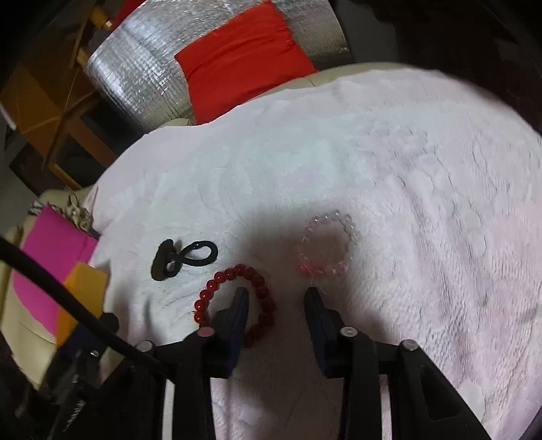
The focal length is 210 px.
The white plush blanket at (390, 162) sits 15 centimeters from the camera.
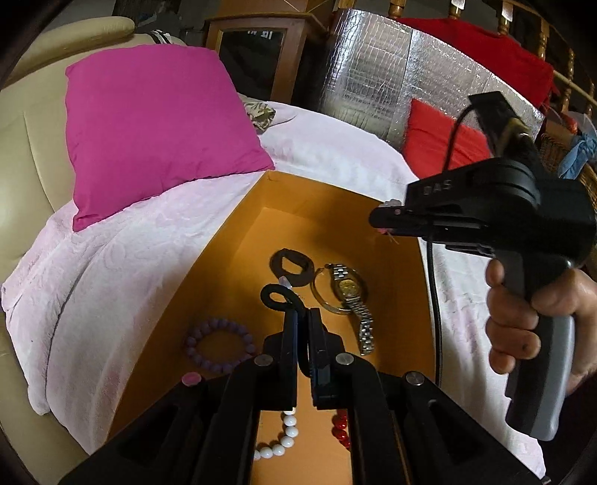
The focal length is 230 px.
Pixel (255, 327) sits 19 centimeters from the camera.
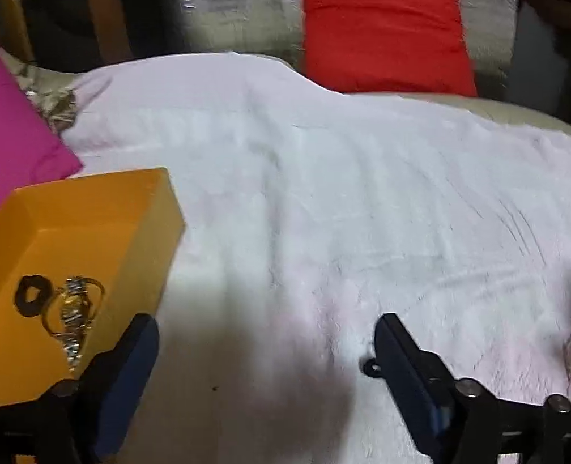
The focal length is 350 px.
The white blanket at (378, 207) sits 32 centimeters from the camera.
